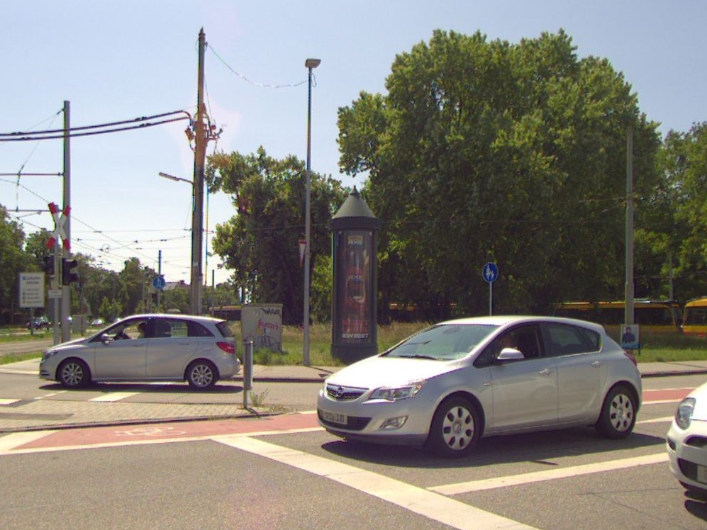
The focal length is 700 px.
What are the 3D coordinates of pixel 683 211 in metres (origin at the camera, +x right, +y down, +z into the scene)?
(34.65, -5.34, 80.66)

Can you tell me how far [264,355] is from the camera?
2108 cm

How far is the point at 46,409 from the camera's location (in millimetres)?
10127

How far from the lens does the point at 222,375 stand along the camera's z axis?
14174mm

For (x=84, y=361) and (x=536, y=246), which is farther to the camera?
(x=536, y=246)

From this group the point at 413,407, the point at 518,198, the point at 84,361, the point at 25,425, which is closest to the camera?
the point at 413,407

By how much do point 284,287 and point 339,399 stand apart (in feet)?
142

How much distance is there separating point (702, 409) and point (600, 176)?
40143 millimetres

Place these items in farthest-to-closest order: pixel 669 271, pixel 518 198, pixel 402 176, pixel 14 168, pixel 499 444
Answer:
pixel 669 271, pixel 402 176, pixel 518 198, pixel 14 168, pixel 499 444

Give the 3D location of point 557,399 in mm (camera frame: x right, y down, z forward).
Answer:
(2309, 1505, 8393)

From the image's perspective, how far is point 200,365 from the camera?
562 inches

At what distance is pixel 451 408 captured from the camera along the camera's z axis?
24.5 ft

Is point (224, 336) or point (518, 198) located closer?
point (224, 336)

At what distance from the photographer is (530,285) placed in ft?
172

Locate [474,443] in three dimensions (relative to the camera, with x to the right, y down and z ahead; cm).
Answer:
(135, 194, 808)

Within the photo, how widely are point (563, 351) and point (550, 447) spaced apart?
4.06 ft

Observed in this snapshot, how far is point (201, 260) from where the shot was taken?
927 inches

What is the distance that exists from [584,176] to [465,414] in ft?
115

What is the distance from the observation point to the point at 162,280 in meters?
32.6

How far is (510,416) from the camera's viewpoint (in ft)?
26.1

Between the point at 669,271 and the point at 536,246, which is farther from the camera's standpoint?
the point at 669,271

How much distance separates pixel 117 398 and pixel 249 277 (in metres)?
42.4

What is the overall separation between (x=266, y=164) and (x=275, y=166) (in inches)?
35.0
